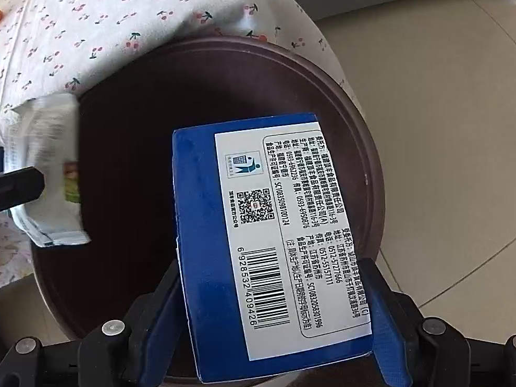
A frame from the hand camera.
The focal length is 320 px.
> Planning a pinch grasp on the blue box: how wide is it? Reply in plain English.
The blue box is approximately 56 mm in width.
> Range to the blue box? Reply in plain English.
The distance between the lens and the blue box is 100 mm.
